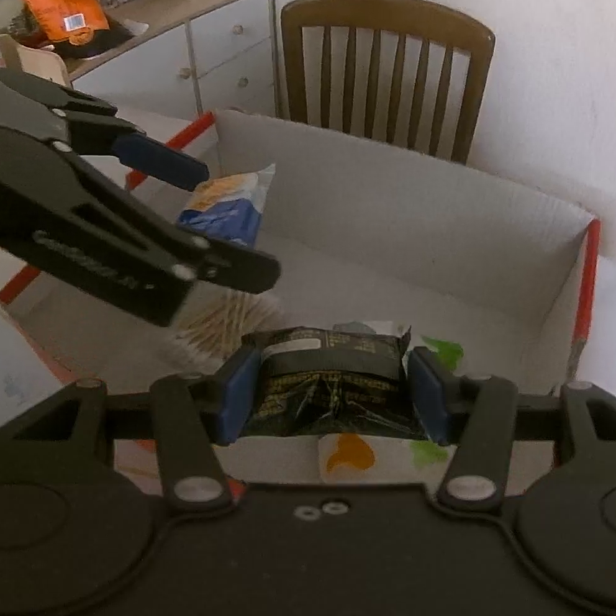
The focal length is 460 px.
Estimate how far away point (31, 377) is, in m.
0.284
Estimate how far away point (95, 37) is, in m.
0.641
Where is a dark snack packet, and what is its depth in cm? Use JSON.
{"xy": [320, 382], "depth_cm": 13.4}
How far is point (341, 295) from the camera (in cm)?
34.5
